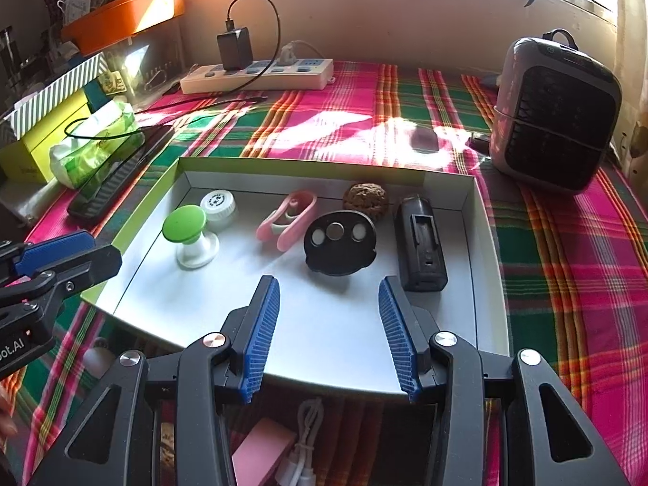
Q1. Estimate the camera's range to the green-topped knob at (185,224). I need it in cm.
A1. Depth: 17.7 cm.

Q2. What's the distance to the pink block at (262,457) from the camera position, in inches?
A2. I'd estimate 3.7 in.

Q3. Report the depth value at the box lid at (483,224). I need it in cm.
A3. It's roughly 16.4 cm from the lens.

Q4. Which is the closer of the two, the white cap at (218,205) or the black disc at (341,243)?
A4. The nearer one is the black disc.

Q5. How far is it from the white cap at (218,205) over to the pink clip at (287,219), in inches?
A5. ~2.1 in

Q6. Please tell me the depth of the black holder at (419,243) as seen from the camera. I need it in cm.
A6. The black holder at (419,243) sits about 16.9 cm away.

